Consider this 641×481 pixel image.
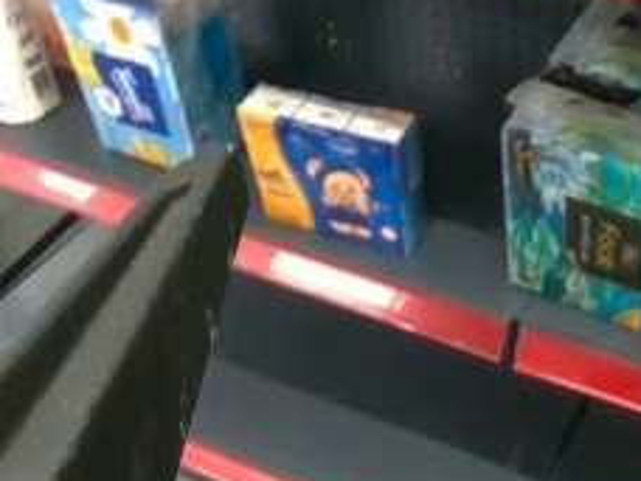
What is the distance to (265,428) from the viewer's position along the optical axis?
46.42 inches

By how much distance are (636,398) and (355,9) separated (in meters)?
0.50

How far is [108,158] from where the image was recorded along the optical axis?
1.03m

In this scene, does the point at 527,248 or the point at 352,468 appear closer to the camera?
the point at 527,248

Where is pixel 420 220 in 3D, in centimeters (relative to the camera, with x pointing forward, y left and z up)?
(86.3, -9.3, 1.8)

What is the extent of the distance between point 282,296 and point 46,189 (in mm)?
381

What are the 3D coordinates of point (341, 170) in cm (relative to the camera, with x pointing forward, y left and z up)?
(83.4, -2.1, 6.1)

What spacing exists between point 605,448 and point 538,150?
0.51m

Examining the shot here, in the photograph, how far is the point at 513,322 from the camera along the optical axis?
793 millimetres

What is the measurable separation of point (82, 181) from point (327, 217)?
0.926 ft

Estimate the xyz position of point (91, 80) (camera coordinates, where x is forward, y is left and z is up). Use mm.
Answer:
(979, 217, 157)

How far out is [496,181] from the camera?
0.93 meters

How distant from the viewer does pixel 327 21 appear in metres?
1.02

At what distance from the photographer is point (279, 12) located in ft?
3.45

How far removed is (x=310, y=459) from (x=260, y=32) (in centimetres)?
50.1

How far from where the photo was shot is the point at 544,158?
70.0cm

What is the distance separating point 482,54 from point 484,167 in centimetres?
11.4

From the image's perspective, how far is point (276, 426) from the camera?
1.18 m

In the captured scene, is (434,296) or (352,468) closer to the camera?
(434,296)

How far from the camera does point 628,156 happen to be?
655mm
